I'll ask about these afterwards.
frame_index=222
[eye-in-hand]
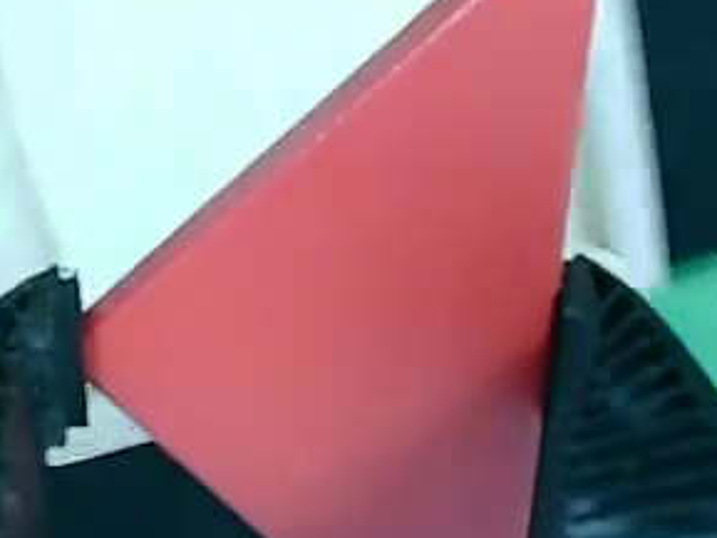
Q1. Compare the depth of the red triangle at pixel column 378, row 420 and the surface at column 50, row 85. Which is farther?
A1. The surface at column 50, row 85

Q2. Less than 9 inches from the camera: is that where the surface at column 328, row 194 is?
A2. Yes

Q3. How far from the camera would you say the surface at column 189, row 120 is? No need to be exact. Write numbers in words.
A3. Eight inches

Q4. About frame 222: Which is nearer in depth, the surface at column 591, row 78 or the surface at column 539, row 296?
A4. The surface at column 539, row 296

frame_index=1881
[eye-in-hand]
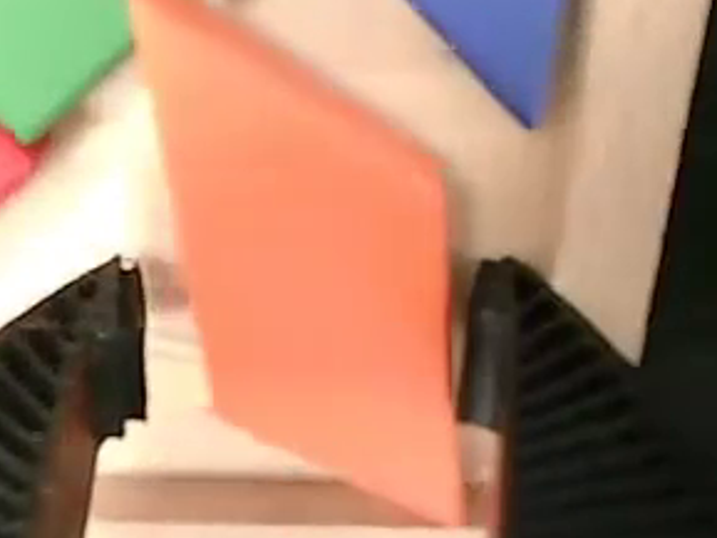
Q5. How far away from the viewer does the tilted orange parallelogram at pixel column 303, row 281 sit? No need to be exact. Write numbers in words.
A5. Five inches

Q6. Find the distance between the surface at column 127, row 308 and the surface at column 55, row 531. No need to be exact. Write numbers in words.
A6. One inch

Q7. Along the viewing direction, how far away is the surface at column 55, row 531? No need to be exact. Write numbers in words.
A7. Four inches

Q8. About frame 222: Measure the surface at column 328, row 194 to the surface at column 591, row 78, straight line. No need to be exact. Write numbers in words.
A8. Four inches

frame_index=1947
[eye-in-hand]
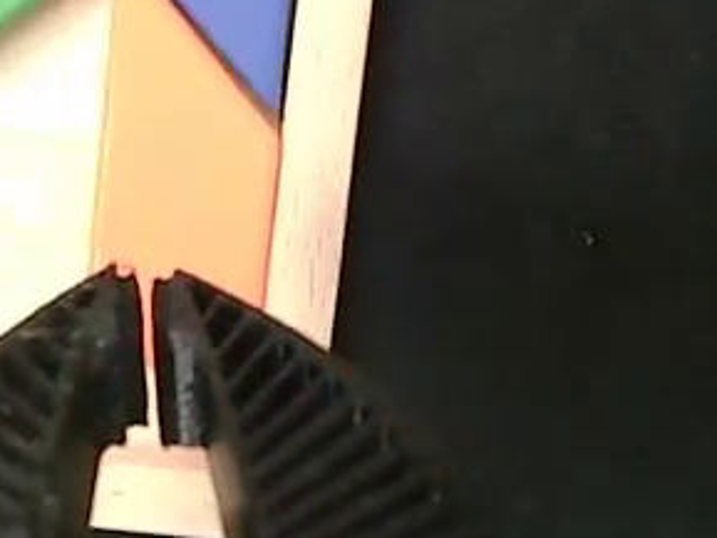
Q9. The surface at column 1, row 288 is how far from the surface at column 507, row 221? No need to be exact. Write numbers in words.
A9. Three inches

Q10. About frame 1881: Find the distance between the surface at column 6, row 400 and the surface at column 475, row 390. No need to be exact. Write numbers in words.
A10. Two inches

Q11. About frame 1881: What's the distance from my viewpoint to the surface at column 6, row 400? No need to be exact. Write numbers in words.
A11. Four inches

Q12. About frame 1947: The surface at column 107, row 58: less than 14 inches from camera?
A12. Yes

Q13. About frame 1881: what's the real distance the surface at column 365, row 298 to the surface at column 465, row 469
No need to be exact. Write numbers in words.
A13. One inch

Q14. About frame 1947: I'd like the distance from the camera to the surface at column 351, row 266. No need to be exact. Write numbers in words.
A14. Seven inches

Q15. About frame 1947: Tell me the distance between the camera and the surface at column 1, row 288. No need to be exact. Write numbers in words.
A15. Seven inches

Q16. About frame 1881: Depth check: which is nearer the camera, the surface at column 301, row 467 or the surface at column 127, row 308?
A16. The surface at column 127, row 308

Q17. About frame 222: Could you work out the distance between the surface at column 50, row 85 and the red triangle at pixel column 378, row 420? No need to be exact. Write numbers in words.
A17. Four inches

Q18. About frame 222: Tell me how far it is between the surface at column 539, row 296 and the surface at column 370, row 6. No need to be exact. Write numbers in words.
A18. Three inches

